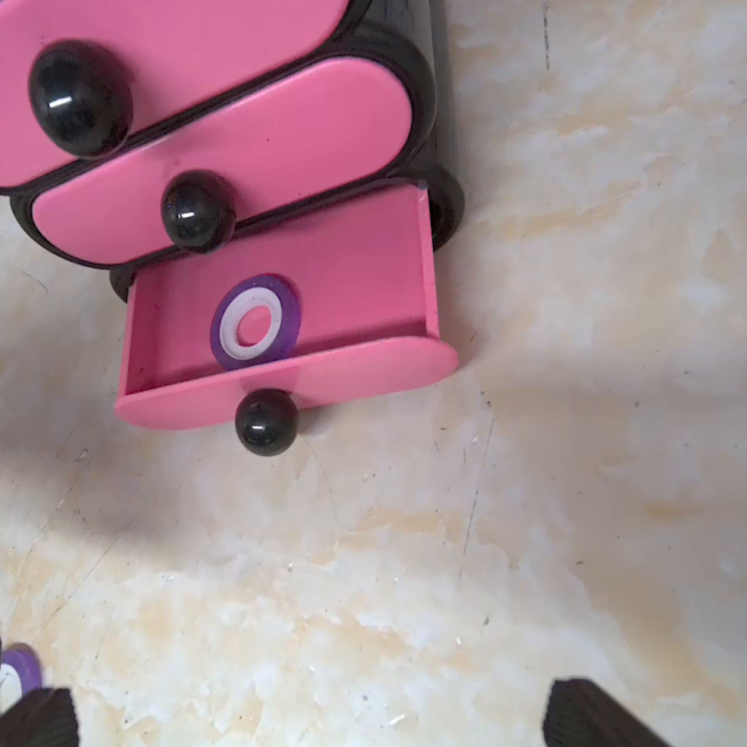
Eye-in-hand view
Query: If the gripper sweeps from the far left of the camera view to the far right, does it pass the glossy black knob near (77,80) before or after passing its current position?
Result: Before.
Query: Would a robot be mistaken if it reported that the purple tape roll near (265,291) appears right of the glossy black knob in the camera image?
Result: No.
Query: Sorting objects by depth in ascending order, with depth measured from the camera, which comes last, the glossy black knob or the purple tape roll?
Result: The purple tape roll.
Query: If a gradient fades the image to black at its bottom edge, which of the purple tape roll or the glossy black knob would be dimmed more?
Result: The purple tape roll.
